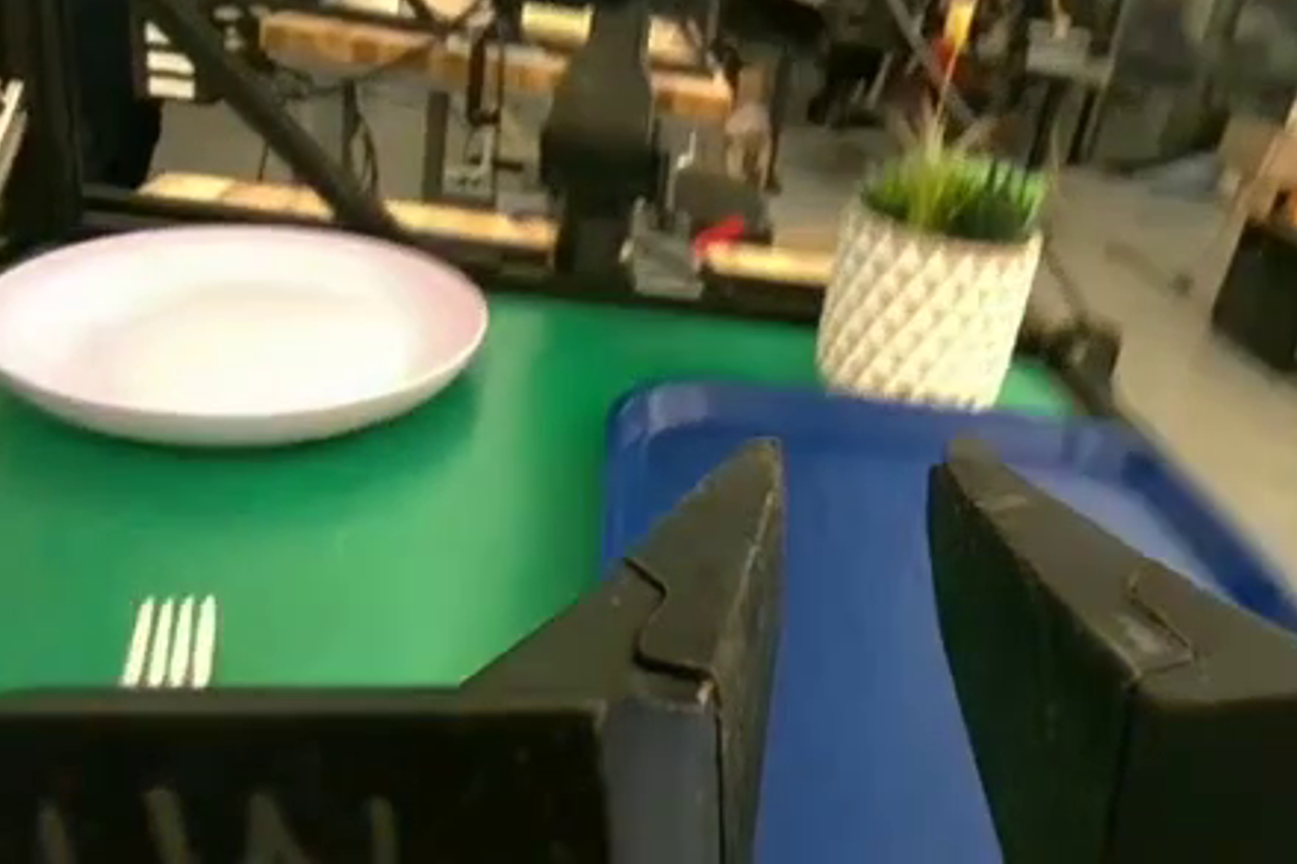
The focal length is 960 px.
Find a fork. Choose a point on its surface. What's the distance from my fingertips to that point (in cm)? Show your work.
Where the fingertips would meet: at (877, 491), depth ≈ 10.9 cm
Fork: at (172, 644), depth ≈ 33.7 cm
Ahead = object depth − fingertip depth = 33.7 − 10.9 = 22.8 cm
Right of the fingertips ≈ -22.8 cm
Down from the fingertips ≈ 9.4 cm
Straight-line distance = √(ahead² + right² + down²) = √(22.8² + (-22.8)² + 9.4²) = 33.6 cm
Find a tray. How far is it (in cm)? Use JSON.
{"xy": [871, 779], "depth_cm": 33.5}
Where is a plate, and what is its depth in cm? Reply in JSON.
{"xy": [196, 334], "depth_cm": 54.0}
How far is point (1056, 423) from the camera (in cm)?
58.6
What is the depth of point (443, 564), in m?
0.405
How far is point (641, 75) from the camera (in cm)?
64.7
